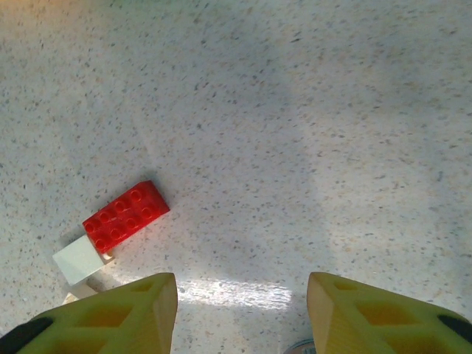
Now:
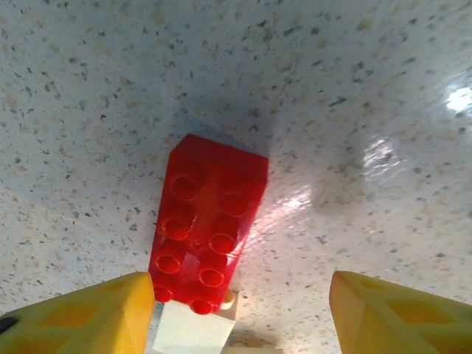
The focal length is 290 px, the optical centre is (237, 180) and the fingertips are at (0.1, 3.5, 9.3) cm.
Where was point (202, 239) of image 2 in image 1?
[124, 217]
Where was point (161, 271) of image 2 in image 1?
[99, 219]
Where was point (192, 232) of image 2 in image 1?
[123, 212]
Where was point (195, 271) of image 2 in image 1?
[111, 227]
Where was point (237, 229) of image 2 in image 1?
[139, 223]
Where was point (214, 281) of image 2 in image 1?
[115, 237]
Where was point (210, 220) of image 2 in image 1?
[133, 213]
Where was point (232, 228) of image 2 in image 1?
[138, 221]
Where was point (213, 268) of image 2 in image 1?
[119, 231]
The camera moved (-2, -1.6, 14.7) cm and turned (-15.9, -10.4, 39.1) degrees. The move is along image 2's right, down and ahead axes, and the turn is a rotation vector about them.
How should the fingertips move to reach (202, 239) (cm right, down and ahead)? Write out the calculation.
Match in image 1: (124, 217)
Lens distortion: small
With the camera's turn undone = (124, 217) rotated by (15.9, 10.4, -39.1) degrees = (199, 184)
Disparity in y = 184 − 239 = -55 px
Pixels from centre = 184 − 180 = 4 px
Depth = (focal length × move down − pixels from centre × move ahead) ÷ disparity = (290 × (-1.6) − 4 × 14.7) ÷ (-55) = (-464 − 58.8) ÷ (-55) = -522.8 ÷ (-55) = 9.5 cm
Right of the camera = (x − centre x) × depth ÷ focal length = (202 − 237) × 9.5 ÷ 290 = -1.1 cm
Down from the camera = (y − centre y) × depth ÷ focal length = (239 − 180) × 9.5 ÷ 290 = 1.9 cm
From the fingertips = (right, down, depth) − fingertips = (-1.1, 1.9, 9.5) − (0.1, 3.5, 9.3) = (-1.2, -1.6, 0.2) cm
Between the fingers? maybe
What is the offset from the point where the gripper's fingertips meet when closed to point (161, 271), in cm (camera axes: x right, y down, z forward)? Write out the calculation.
Match in image 1: (99, 219)
Lens distortion: small
With the camera's turn undone = (99, 219) rotated by (15.9, 10.4, -39.1) degrees = (183, 199)
Disparity in y = 199 − 271 = -72 px
Pixels from centre = 199 − 180 = 19 px
Depth = (focal length × move down − pixels from centre × move ahead) ÷ disparity = (290 × (-1.6) − 19 × 14.7) ÷ (-72) = (-464 − 279.3) ÷ (-72) = -743.3 ÷ (-72) = 10.3 cm
Right of the camera = (x − centre x) × depth ÷ focal length = (161 − 237) × 10.3 ÷ 290 = -2.7 cm
Down from the camera = (y − centre y) × depth ÷ focal length = (271 − 180) × 10.3 ÷ 290 = 3.2 cm
From the fingertips = (right, down, depth) − fingertips = (-2.7, 3.2, 10.3) − (0.1, 3.5, 9.3) = (-2.8, -0.3, 1.0) cm
Between the fingers? maybe
